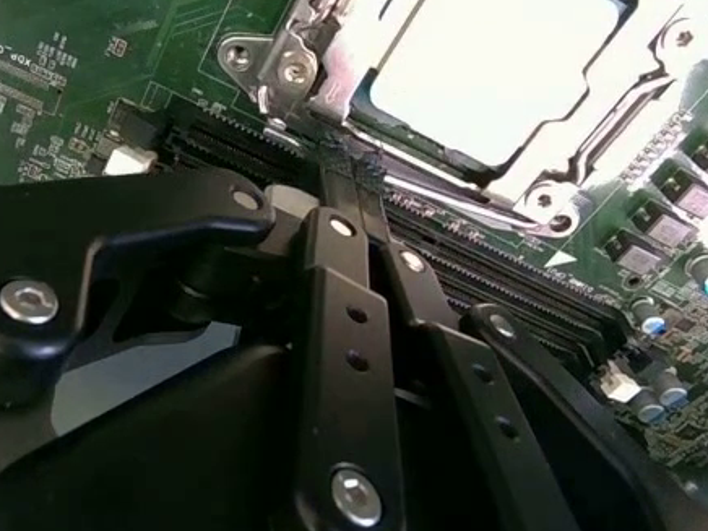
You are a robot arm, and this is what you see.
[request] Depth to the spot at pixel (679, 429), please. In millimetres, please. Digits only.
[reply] 230
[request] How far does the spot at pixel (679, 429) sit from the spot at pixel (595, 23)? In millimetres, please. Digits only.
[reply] 152
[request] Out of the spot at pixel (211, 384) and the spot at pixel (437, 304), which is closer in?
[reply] spot at pixel (211, 384)
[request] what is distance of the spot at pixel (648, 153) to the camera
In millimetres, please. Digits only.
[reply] 164
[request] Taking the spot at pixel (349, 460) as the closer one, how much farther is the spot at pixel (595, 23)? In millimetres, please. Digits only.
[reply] 69
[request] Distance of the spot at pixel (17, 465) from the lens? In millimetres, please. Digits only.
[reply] 59
